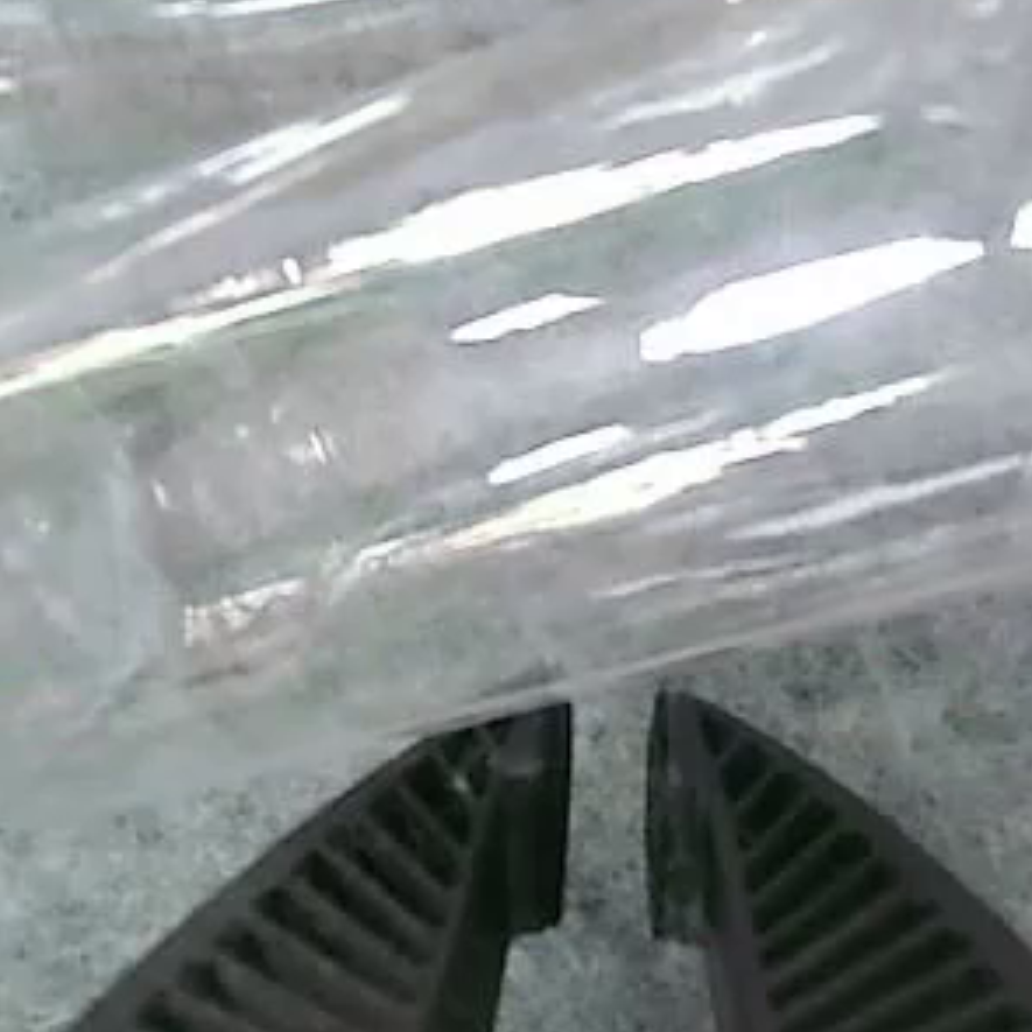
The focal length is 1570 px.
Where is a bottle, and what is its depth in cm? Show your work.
Position in the image: (879, 271)
Edges: (590, 22), (820, 623)
Size in pixels = √((820 - 590)² + (623 - 22)²) = 644 px
Physical size ≈ 5.8 cm
Depth = focal length · physical size / size in pixels = 1570 · 5.8 / 644 = 14.1 cm
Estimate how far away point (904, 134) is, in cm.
13.9
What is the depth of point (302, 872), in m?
0.10
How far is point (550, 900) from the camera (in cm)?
12.4
